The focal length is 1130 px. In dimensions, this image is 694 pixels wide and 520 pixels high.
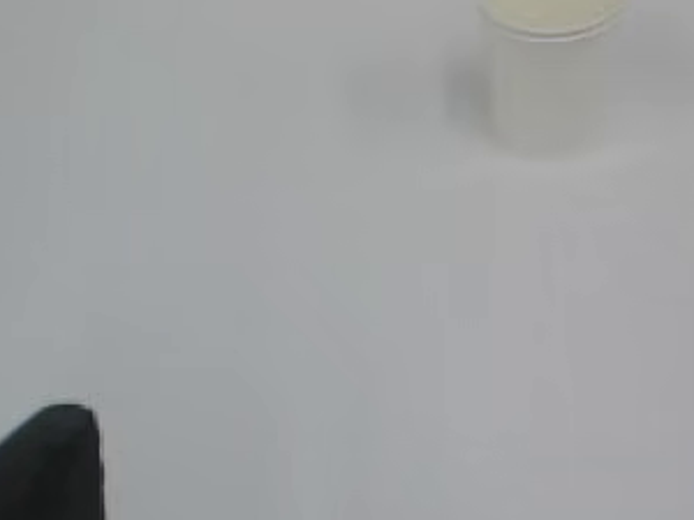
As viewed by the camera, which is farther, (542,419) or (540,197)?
(540,197)

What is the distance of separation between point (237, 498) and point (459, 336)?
4.43 inches

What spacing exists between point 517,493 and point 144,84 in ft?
1.012

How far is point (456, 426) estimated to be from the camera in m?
0.444

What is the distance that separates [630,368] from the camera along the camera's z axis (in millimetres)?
457

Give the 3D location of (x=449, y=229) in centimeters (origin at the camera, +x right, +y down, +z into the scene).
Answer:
(4.7, -1.4, 51.7)

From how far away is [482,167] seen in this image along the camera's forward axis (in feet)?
1.780

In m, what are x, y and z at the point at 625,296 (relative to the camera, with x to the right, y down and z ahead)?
(0.118, 0.016, 0.481)

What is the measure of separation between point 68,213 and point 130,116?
7.2 cm

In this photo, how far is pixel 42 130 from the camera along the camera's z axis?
1.924ft

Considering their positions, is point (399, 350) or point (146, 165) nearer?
point (399, 350)

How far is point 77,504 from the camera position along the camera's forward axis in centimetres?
11.4

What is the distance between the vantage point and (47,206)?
1.797ft

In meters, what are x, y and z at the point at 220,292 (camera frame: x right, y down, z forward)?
(-0.055, 0.014, 0.501)

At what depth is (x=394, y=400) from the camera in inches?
17.88

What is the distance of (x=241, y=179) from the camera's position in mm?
549

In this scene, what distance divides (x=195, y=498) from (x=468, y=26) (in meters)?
0.311

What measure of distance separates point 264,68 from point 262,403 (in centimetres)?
21.9

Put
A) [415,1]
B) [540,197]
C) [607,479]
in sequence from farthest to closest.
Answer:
[415,1], [540,197], [607,479]

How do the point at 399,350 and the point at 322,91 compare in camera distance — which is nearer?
the point at 399,350

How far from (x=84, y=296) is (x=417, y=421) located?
16.1 centimetres

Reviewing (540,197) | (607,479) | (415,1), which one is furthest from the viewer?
(415,1)

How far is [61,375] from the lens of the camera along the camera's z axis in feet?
1.565
